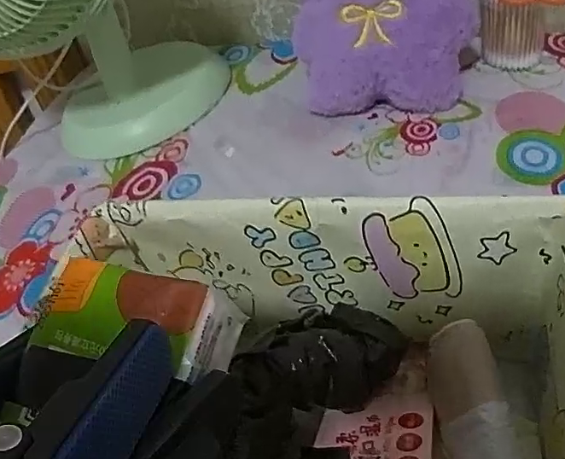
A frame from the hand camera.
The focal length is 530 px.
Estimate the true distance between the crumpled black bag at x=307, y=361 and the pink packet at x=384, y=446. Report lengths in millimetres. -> 39 mm
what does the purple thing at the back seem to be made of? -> It looks like soft, fluffy plush fabric.
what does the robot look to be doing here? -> Handling a packet at the box
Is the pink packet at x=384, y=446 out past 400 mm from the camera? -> no
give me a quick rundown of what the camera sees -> An open box with a cartoon print sits on a table with a colourful circle-and-flower cloth, holding a crumpled black bag, a green and orange packet and a few other items. Behind it are a pale green fan, a fluffy purple plush with a yellow bow and a container of thin sticks. Dark gripper parts show at the lower left.
